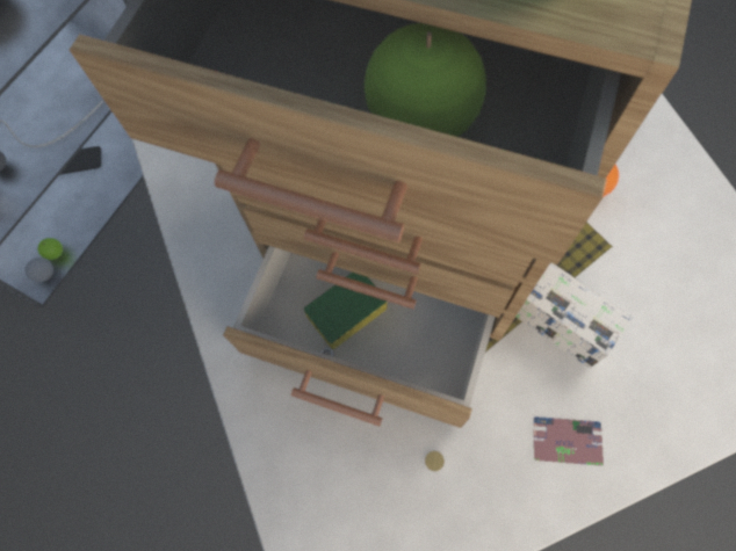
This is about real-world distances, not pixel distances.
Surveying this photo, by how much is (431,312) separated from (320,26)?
44.2 cm

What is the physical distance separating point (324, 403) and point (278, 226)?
0.218 metres

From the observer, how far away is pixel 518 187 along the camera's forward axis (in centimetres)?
30.7

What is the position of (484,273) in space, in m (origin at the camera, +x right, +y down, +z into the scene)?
(0.116, -0.002, 0.584)

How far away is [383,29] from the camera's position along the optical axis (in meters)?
0.444

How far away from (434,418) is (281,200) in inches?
18.68

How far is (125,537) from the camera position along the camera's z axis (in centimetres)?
141.9

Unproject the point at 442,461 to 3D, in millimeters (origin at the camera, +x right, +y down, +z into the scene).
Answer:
(94, 231, 743)

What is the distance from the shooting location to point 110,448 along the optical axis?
1.494 m

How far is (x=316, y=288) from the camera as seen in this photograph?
81.6cm

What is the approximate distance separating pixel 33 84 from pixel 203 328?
1.143 metres

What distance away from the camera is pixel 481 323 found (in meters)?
0.790

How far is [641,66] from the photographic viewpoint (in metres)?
0.306

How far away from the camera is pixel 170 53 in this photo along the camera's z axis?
1.352ft

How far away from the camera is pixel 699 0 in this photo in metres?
1.958

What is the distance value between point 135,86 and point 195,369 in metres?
1.300

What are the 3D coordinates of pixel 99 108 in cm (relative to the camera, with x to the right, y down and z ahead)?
(-68.7, -42.8, 152.7)
